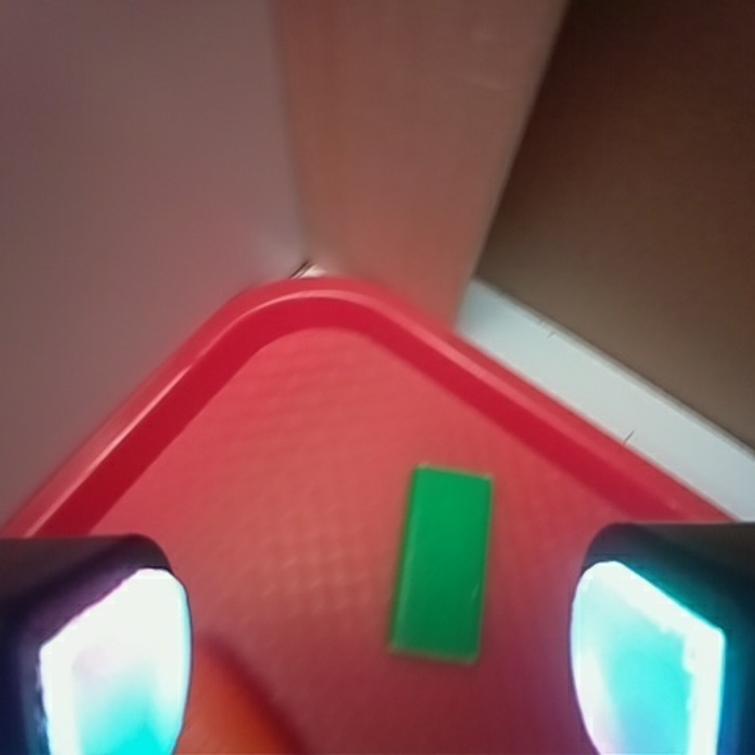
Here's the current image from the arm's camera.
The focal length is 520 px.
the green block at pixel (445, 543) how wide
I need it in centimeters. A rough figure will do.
3 centimeters.
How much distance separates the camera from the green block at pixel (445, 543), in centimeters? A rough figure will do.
17 centimeters.
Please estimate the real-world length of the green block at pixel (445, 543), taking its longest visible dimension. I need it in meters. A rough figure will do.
0.06 meters.
